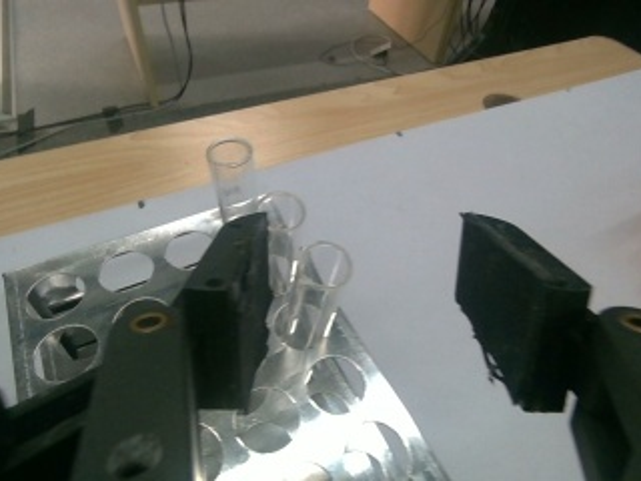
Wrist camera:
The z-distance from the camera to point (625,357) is 2.4 in.
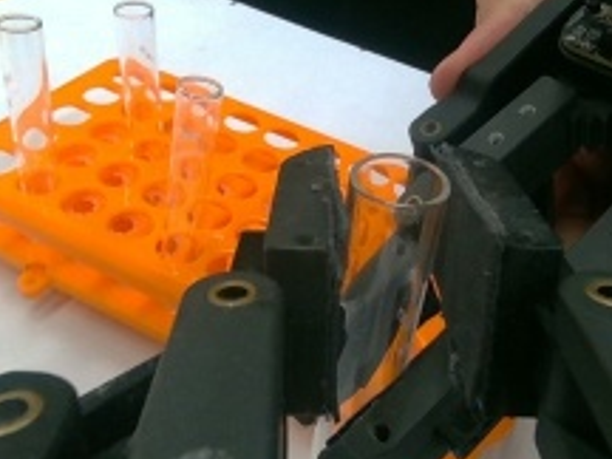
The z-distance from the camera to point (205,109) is 7.8 in.
